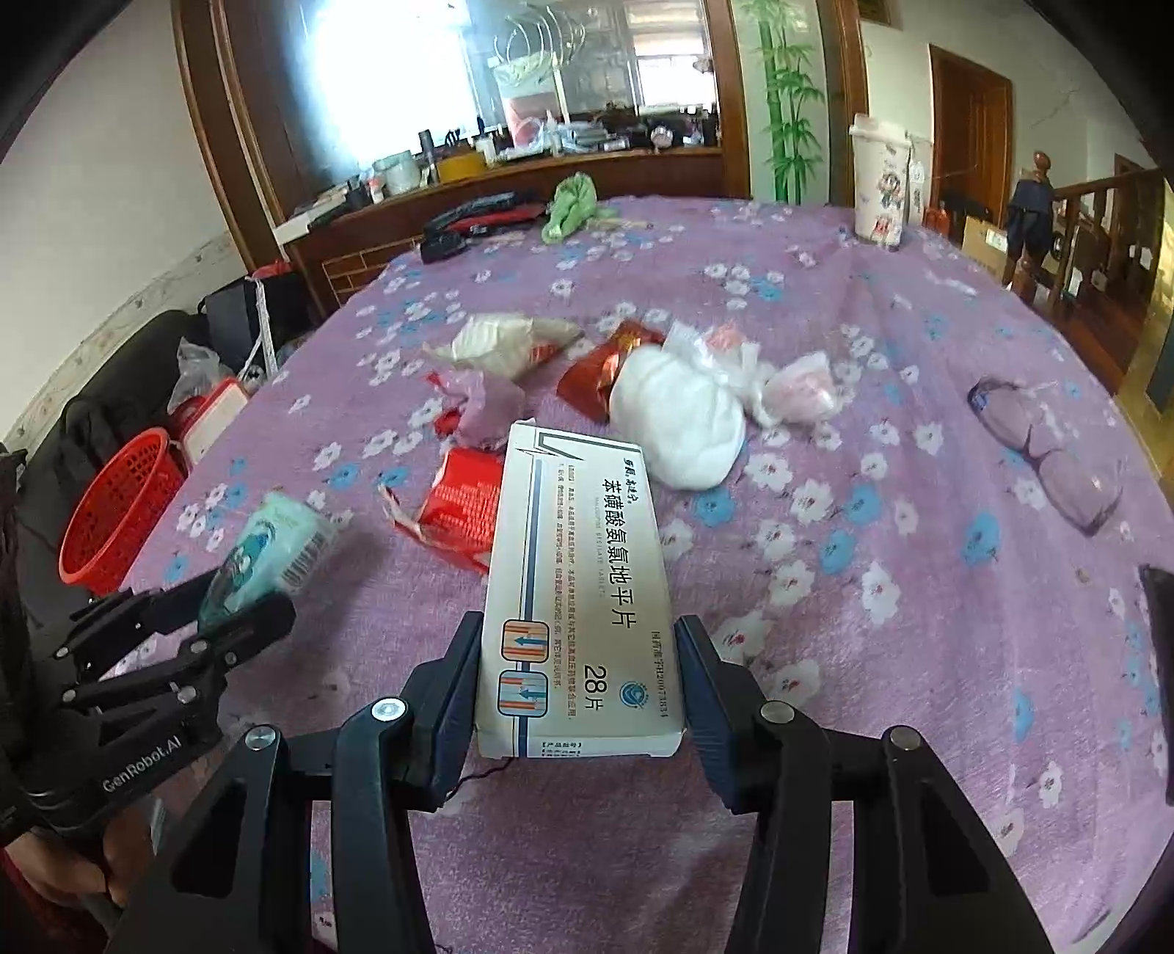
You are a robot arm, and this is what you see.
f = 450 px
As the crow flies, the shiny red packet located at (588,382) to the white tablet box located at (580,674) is eighteen centimetres.
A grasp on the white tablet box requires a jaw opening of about five centimetres.
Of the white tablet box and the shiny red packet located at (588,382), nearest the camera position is the white tablet box.
